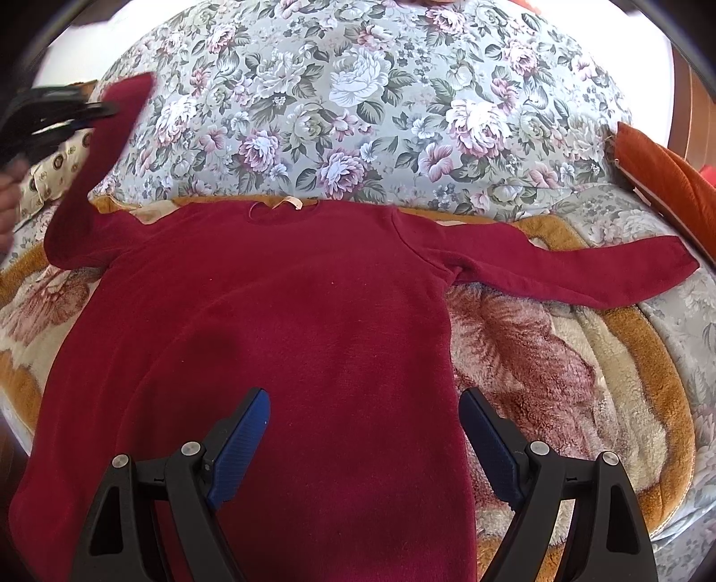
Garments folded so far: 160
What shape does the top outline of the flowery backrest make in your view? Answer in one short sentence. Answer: It makes a rounded arch.
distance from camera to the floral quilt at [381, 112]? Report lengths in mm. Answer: 382
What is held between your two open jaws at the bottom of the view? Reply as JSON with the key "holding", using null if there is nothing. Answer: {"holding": null}
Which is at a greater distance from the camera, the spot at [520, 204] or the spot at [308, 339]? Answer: spot at [520, 204]
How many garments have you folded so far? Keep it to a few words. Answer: 160 garments
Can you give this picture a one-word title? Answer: Laundry
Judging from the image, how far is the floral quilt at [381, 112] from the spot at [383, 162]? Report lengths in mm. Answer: 98
